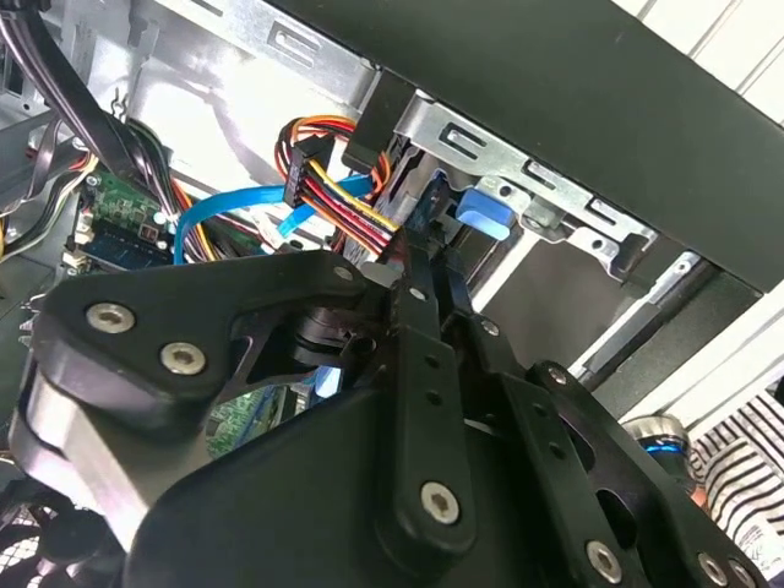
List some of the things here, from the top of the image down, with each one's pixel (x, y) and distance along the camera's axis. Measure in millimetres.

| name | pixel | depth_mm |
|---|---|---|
| black cable bundle | [22, 27] | 142 |
| black cable connector | [316, 148] | 150 |
| black cable bundle | [43, 165] | 216 |
| multicolored wire bundle | [64, 188] | 285 |
| green circuit board | [116, 202] | 297 |
| blue flat cable | [218, 203] | 169 |
| blue plastic latch | [477, 210] | 142 |
| multicolored wire bundle | [355, 218] | 152 |
| multicolored wire bundle | [207, 241] | 253 |
| green circuit board | [244, 418] | 403 |

